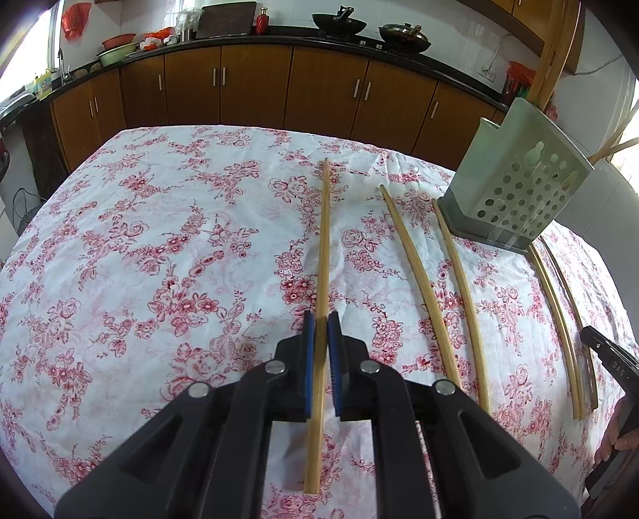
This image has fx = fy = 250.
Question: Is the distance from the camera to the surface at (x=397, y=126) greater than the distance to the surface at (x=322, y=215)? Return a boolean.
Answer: true

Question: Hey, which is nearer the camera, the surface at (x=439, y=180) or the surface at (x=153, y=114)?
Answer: the surface at (x=439, y=180)

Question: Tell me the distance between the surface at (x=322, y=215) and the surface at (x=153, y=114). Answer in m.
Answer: roughly 1.558 m

